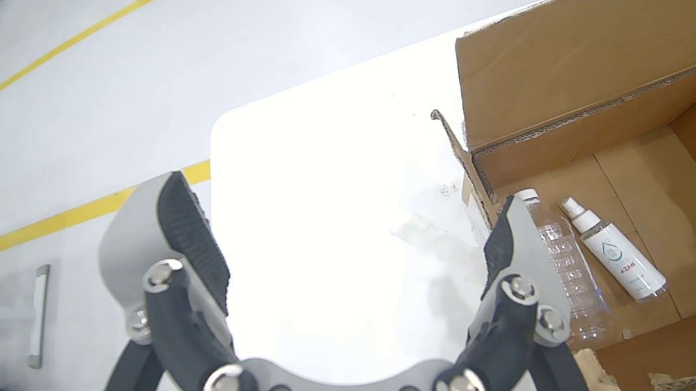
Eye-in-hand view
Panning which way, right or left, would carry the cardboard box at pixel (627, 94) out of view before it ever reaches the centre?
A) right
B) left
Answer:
B) left
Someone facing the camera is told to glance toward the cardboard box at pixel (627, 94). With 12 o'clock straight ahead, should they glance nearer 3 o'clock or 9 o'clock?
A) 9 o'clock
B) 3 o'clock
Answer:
A) 9 o'clock
